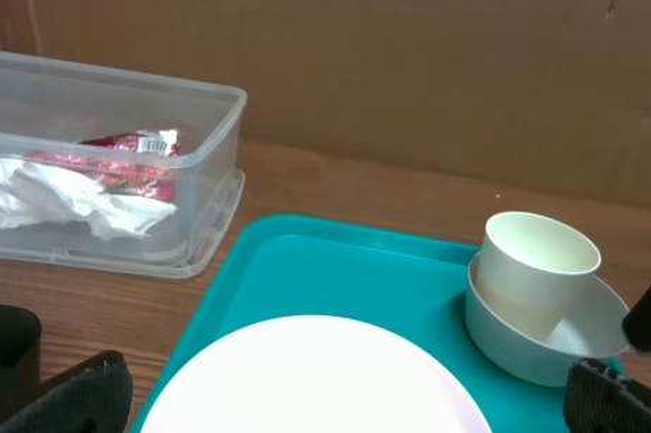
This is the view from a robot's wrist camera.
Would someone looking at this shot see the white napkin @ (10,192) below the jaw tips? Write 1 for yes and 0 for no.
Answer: 0.
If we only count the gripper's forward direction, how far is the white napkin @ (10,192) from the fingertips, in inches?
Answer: The white napkin @ (10,192) is 9.4 inches ahead.
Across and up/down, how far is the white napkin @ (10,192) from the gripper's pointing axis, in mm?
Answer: The gripper should go 255 millimeters to the left and 61 millimeters down.
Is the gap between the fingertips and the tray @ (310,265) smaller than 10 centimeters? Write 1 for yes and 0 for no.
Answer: 0
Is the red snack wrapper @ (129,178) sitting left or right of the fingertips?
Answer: I'd say left.
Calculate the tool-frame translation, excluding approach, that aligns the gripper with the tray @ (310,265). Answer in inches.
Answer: The sideways and vertical offset from the gripper's axis to the tray @ (310,265) is 1.4 inches to the left and 5.5 inches down.
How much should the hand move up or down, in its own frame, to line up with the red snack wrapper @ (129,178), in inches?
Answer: Move the gripper 1.8 inches down.
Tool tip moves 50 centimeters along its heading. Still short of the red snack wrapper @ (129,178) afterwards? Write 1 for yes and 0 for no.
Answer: 0
